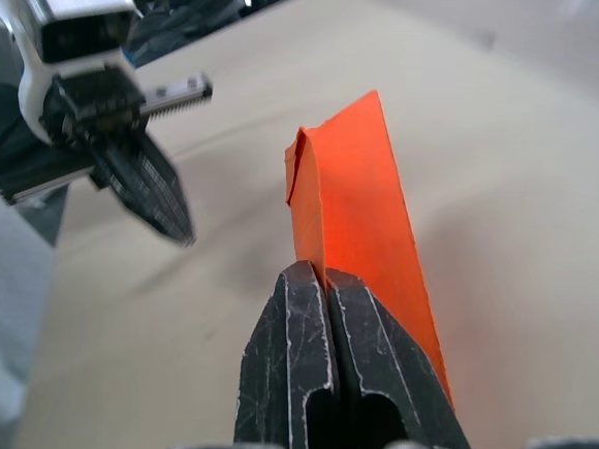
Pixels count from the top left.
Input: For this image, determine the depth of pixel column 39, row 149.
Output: 20.3 cm
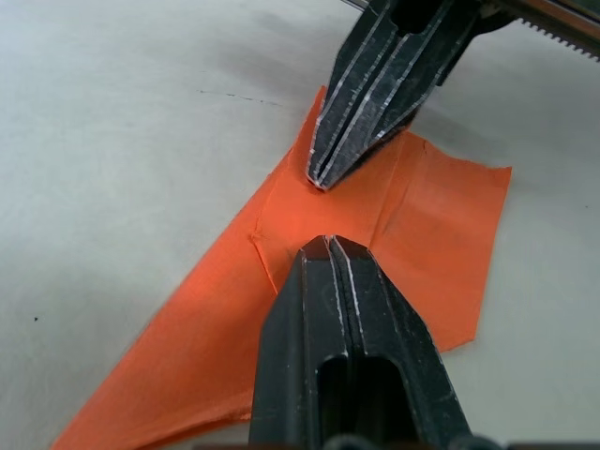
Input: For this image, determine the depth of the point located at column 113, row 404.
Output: 7.5 cm
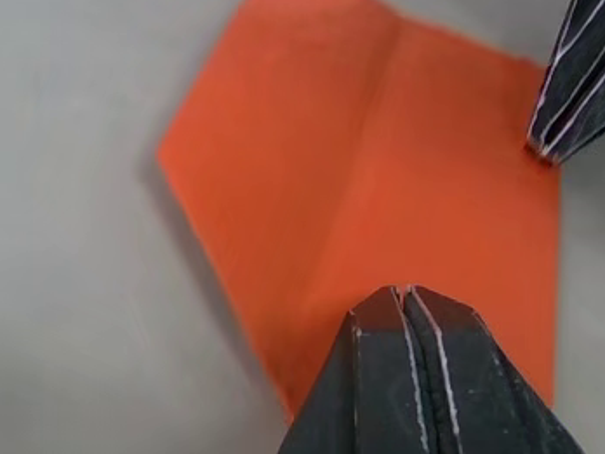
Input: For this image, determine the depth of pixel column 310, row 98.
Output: 12.8 cm
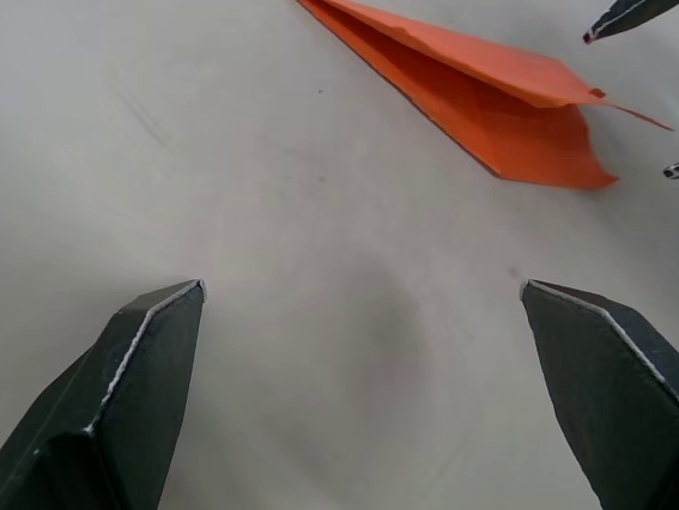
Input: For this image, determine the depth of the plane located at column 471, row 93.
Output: 18.6 cm
